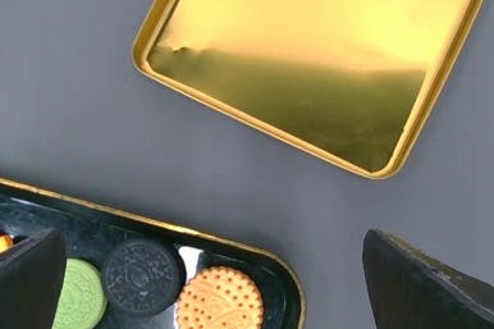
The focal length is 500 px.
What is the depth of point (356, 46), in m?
0.300
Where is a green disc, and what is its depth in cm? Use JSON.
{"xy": [81, 304], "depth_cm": 28.6}
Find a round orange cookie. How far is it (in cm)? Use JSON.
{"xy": [220, 302], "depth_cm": 27.5}
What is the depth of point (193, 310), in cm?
27.6
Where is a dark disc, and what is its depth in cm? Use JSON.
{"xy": [143, 277], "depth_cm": 28.0}
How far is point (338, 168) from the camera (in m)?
0.293
